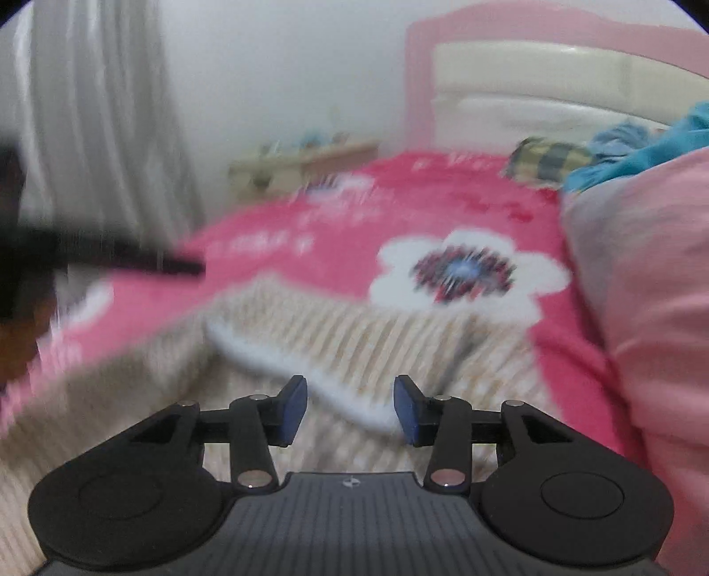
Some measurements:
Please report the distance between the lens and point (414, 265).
38.2 centimetres
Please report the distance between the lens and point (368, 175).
76.4 centimetres
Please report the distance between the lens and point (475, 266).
36.4 centimetres
